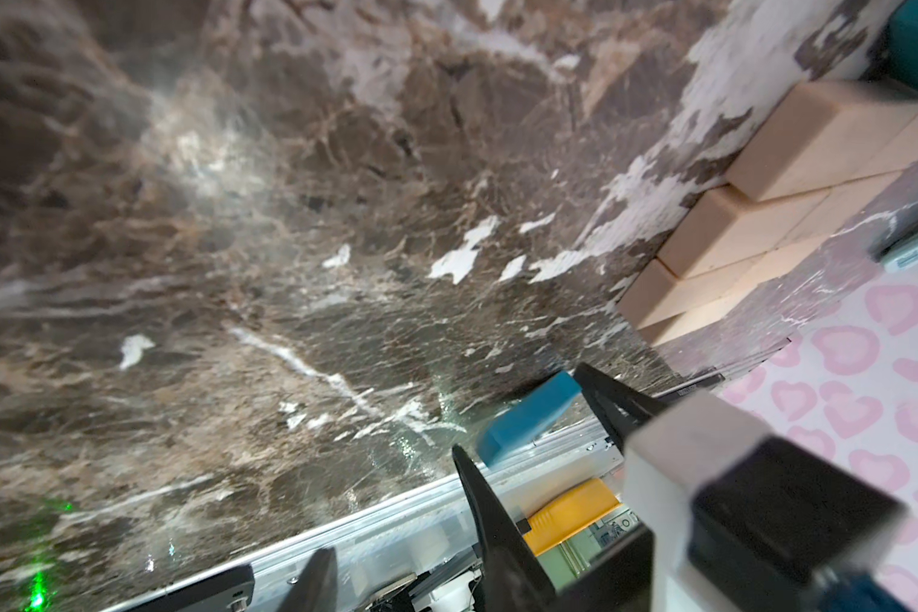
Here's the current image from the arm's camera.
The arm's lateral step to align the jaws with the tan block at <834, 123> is 123 millimetres right.
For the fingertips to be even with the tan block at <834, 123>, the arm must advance 70 millimetres.
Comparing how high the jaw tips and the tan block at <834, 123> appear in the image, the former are lower.
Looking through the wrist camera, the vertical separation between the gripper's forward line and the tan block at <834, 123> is 88 millimetres up.
